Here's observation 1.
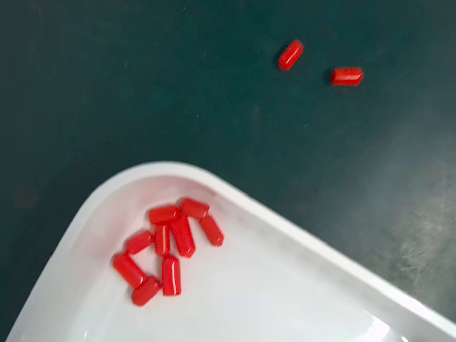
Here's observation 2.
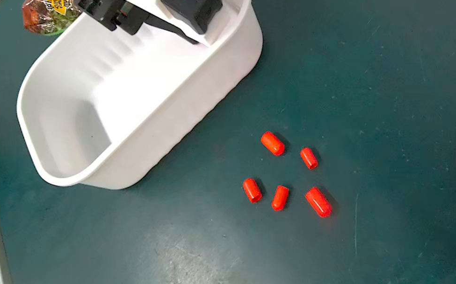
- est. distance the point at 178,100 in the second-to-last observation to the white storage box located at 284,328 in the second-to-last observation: 0.159 meters
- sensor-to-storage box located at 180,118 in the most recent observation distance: 0.319 meters
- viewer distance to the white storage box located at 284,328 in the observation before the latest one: 0.213 meters
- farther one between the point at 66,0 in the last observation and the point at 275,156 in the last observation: the point at 66,0 in the last observation
